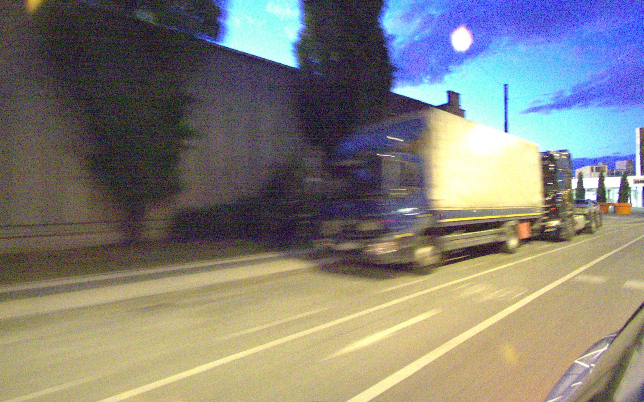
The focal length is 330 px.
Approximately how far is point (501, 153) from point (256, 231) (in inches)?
340

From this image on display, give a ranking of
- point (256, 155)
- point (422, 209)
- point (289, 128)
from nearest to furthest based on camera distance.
point (422, 209) < point (256, 155) < point (289, 128)

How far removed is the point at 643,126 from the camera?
66.0 metres

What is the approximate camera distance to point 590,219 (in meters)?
16.2

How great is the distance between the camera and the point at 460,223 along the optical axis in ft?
26.4

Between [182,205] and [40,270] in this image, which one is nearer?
[40,270]

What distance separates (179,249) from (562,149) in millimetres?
15662

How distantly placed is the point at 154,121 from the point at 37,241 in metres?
5.17

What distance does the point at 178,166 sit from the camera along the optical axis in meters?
12.3

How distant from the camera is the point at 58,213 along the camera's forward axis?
10.8m

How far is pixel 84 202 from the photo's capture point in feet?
36.7

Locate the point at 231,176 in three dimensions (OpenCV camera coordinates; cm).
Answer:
(-376, -89, 1463)

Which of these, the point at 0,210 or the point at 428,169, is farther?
the point at 0,210

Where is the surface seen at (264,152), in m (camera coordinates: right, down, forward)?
(-2.50, -2.04, 15.64)

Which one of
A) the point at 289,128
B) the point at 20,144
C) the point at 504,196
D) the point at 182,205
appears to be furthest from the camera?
the point at 289,128

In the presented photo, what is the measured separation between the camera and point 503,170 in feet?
32.2

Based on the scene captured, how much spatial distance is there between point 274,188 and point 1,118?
30.8 ft

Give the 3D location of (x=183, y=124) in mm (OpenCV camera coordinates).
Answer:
(-5269, -2751, 13104)

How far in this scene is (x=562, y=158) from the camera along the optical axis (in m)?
13.4

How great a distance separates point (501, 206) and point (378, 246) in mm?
4897

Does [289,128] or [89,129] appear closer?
[89,129]

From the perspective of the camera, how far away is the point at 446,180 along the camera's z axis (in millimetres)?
7599

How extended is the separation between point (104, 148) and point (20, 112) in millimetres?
2739
